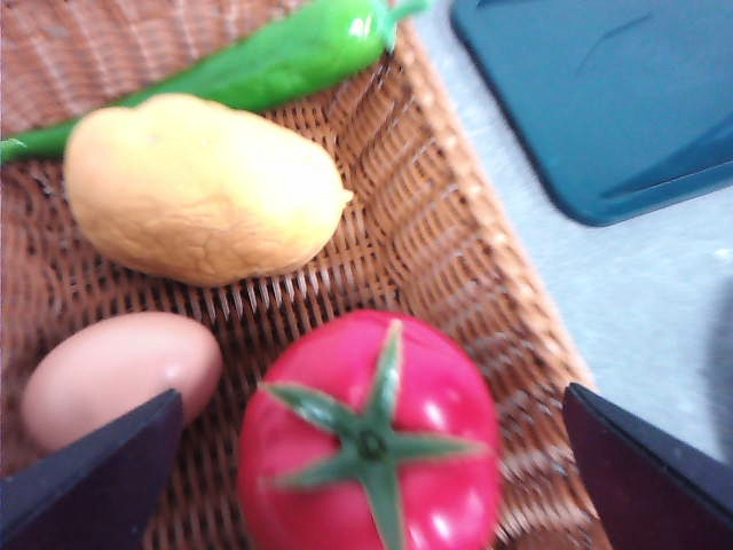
Lining up the fingers on the green pepper at pixel (x=274, y=59) means moving them 41 millimeters left and 79 millimeters up.
Taken left-right from the claw, the pale egg at pixel (x=120, y=374) is located 79 millimeters left.
From the lens, the green pepper at pixel (x=274, y=59) is about 208 millimeters away.
The gap from the gripper tips to the tomato at pixel (x=373, y=440) is around 16 millimeters.
The range from the camera to the pale egg at pixel (x=120, y=374) is 161 millimeters.
